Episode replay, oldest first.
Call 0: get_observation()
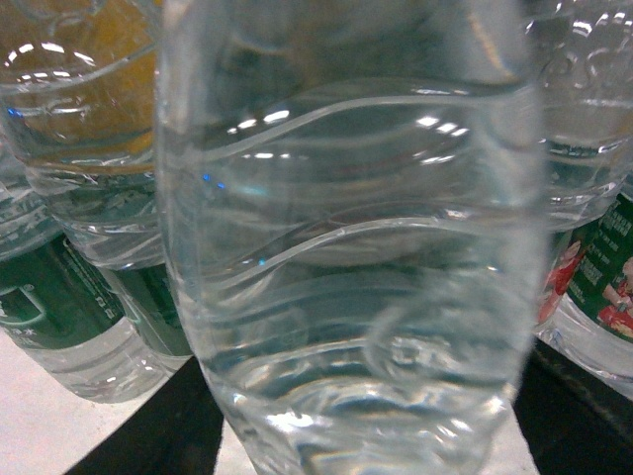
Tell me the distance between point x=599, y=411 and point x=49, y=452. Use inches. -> 9.8 inches.
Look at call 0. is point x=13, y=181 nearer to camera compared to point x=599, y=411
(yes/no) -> No.
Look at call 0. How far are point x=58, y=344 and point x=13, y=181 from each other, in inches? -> 3.2 inches.
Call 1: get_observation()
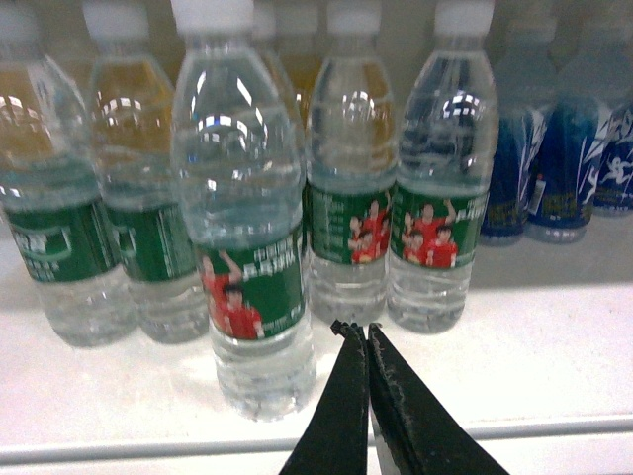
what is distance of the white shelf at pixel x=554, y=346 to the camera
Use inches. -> 11.6 inches.
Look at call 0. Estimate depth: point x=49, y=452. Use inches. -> 8.1 inches.
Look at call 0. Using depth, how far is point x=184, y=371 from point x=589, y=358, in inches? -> 6.8 inches.
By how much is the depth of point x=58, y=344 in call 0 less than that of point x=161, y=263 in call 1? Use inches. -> 3.4 inches.
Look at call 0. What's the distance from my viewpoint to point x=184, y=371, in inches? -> 3.3 inches.
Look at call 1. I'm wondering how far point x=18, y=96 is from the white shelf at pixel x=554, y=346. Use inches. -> 15.4 inches.
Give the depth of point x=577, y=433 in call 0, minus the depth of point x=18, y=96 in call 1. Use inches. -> -6.1 inches.
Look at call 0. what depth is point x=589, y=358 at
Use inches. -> 6.7 inches.
